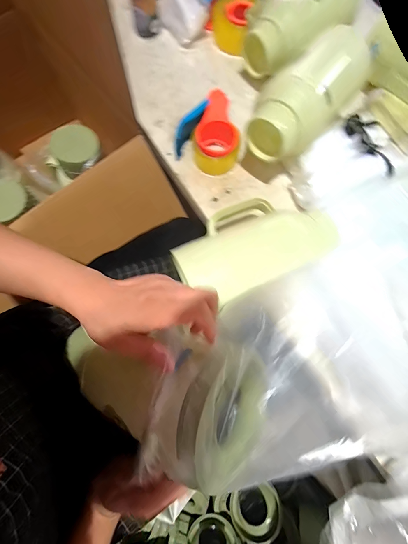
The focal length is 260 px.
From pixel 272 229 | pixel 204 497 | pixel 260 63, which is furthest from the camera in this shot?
pixel 204 497

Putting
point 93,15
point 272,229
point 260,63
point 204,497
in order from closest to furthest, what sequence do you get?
point 272,229
point 93,15
point 260,63
point 204,497

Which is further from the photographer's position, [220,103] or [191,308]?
[220,103]

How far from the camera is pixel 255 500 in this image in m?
0.685

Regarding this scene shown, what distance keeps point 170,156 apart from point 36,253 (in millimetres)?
371

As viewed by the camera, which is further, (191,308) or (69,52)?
(69,52)

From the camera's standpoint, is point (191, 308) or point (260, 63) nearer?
point (191, 308)

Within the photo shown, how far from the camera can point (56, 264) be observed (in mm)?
278

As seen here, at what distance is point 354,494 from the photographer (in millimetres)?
406

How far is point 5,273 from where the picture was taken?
0.890 feet

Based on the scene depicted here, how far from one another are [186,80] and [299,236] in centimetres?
49.7

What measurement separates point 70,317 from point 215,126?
44.5 cm

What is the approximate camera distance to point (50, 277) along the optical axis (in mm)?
268

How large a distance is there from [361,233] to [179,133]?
404mm

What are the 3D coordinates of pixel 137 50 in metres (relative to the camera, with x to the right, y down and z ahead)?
(-0.167, -0.553, 0.640)

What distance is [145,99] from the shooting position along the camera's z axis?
584mm

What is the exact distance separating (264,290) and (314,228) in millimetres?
155

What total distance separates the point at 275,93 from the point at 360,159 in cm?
22.6

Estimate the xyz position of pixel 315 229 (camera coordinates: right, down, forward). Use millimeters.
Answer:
(165, -63, 377)

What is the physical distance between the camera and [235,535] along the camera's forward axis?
0.693 meters

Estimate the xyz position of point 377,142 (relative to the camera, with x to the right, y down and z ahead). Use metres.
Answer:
(0.354, -0.263, 0.521)

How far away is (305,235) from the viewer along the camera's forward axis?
0.373m

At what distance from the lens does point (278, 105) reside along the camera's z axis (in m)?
0.415
